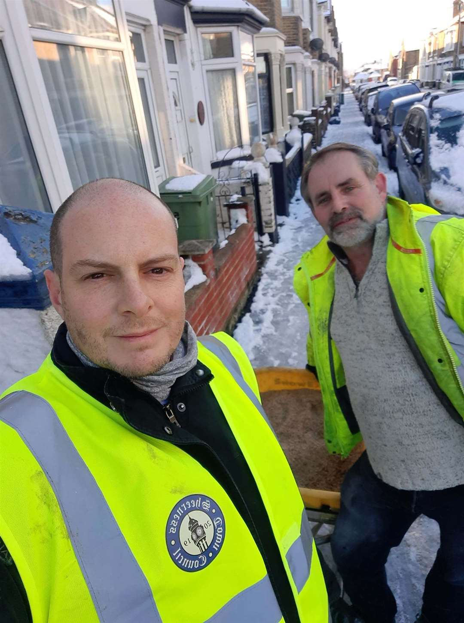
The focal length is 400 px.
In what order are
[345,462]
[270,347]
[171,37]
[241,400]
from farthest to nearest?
[171,37] > [270,347] > [345,462] > [241,400]

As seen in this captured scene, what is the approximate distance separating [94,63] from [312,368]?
123 inches

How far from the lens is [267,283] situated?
5730mm

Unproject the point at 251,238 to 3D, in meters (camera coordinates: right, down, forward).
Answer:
(0.28, -1.03, 5.70)

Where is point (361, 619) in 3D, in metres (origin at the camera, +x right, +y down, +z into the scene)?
(0.62, 1.48, 1.95)

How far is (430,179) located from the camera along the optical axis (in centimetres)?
553

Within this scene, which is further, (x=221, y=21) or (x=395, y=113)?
(x=395, y=113)

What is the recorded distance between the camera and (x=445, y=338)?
1.50 meters

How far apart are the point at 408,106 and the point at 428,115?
18.1 ft

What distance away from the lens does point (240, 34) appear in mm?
7918

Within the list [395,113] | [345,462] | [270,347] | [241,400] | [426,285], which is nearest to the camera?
[241,400]

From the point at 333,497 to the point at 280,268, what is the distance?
4.53m

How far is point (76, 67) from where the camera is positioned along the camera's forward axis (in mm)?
3225

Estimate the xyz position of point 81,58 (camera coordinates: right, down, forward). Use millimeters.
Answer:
(-1217, -2051, 3271)

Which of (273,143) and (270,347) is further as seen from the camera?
(273,143)

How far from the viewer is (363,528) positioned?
5.79 ft

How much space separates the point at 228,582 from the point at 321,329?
1188 millimetres

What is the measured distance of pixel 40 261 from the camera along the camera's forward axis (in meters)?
1.71

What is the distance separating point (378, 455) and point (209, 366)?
0.96m

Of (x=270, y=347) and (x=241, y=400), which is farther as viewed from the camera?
(x=270, y=347)

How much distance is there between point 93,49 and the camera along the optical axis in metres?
3.41

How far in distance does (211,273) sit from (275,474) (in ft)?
9.41

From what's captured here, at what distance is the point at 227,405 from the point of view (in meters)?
1.20
